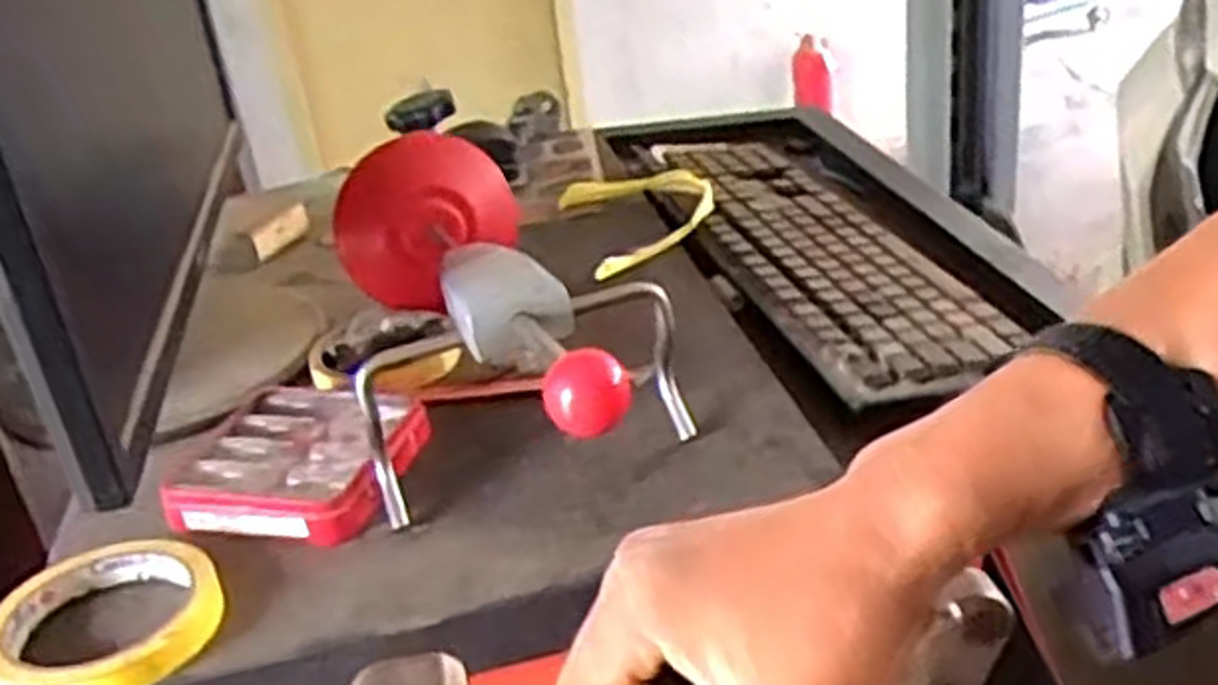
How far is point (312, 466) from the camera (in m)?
0.59
